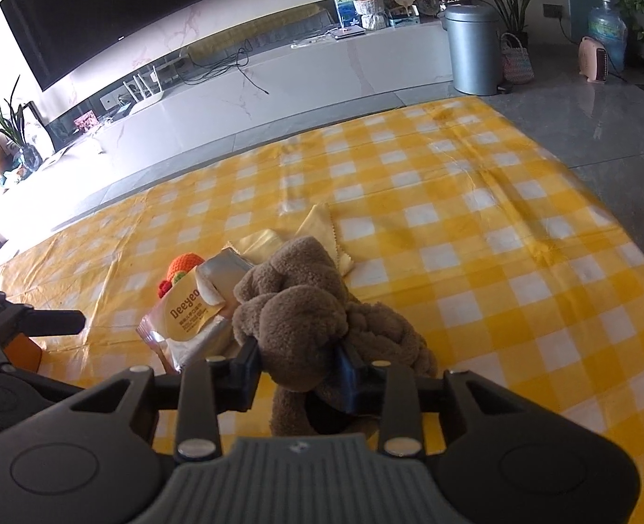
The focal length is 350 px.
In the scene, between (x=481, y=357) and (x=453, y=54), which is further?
(x=453, y=54)

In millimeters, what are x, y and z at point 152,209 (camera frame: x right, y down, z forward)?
(-244, -77, 462)

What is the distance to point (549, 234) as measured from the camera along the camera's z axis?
0.27m

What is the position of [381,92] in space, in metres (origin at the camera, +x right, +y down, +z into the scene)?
(0.293, -0.800, 1.517)

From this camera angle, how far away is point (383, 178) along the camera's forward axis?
0.37m

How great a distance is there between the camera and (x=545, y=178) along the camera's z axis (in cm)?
31.2

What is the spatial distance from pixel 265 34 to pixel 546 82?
4.752 feet

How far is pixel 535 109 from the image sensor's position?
46.27 inches

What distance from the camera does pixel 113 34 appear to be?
1219 mm

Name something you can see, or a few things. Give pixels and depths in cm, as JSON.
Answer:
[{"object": "television", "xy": [114, 9], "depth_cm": 112.3}]

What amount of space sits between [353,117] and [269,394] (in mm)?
1380

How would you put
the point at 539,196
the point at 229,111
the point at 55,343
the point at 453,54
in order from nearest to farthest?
the point at 539,196 → the point at 55,343 → the point at 453,54 → the point at 229,111

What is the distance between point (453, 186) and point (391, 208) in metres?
0.07

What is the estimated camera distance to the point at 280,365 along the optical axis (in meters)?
0.12

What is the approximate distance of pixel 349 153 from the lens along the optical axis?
428 mm

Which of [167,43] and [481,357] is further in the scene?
[167,43]

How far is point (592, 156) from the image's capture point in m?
0.92

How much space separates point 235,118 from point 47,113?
1.26 meters
